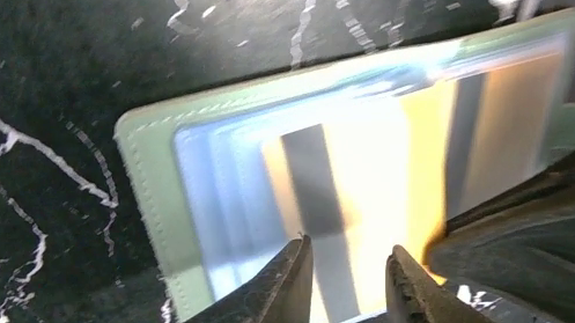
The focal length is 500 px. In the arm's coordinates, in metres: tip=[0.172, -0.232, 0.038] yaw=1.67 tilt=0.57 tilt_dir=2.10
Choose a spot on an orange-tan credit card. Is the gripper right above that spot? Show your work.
Orange-tan credit card: pixel (381, 182)
Going straight down, the gripper lands at: (318, 213)
Gap right in the picture ≈ 0.024 m
Gap up in the picture ≈ 0.005 m
Picture right, in the arm's axes = (cos(yaw), sin(yaw)) = (cos(1.67), sin(1.67)) = (-0.099, 0.995)
Picture up, in the arm's axes = (-sin(yaw), cos(yaw)) = (-0.995, -0.099)
Move = gap right · picture right + gap up · picture up = 0.024 · (-0.099, 0.995) + 0.005 · (-0.995, -0.099) = (-0.007, 0.023) m
Goal = tip + move = (0.172, -0.232) + (-0.007, 0.023) = (0.165, -0.209) m
Distance to move = √((-0.007)² + 0.023²) = 0.024 m
Lined up (within 0.02 m)? 0.024 ≥ 0.02, so no
